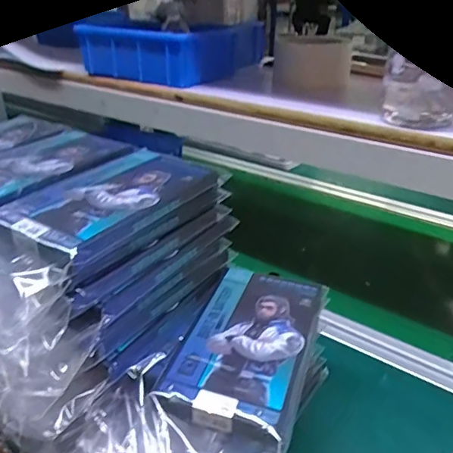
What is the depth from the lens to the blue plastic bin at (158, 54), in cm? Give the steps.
Edge pixels: (82, 56), (263, 52)
Actual size across the view ≈ 26.2 cm
Size in pixels = √((263 − 82)² + (56 − 52)²) = 181 px
Focal length ≈ 470 px
Distance = focal length × actual size ÷ size in pixels = 470 × 26.2 ÷ 181 = 68.0 cm
